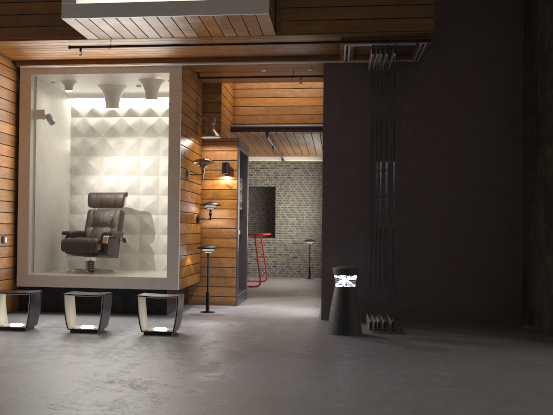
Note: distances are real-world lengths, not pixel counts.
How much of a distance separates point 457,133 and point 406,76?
2.90 feet

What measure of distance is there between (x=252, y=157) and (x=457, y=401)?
13030mm

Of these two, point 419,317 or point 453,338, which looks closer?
point 453,338

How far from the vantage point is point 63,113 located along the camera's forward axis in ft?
39.3

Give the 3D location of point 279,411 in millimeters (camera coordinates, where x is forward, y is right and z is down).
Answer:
(5170, 16, 1188)

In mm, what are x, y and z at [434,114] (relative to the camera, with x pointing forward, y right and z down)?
(10476, 1821, -1078)

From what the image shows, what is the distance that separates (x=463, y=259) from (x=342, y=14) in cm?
322

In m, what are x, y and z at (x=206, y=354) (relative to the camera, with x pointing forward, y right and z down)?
(7.42, -0.59, 1.24)

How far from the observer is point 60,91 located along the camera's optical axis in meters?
11.8

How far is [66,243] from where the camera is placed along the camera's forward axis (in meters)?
11.2

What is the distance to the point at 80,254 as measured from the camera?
11555 mm

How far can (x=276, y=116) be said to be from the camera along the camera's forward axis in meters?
13.6

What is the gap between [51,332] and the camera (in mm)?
8690

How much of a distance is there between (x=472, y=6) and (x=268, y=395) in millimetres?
6392

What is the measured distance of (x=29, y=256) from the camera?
1063 cm

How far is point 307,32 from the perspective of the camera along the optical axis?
9.18 m

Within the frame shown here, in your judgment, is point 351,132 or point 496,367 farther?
point 351,132

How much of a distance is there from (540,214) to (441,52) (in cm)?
228

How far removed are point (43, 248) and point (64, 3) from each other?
3.83 meters

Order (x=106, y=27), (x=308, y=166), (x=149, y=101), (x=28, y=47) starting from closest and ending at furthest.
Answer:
(x=106, y=27) → (x=28, y=47) → (x=149, y=101) → (x=308, y=166)

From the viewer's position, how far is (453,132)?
34.3ft

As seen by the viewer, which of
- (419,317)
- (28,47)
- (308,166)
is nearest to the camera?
(28,47)

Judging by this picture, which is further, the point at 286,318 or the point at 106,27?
the point at 286,318
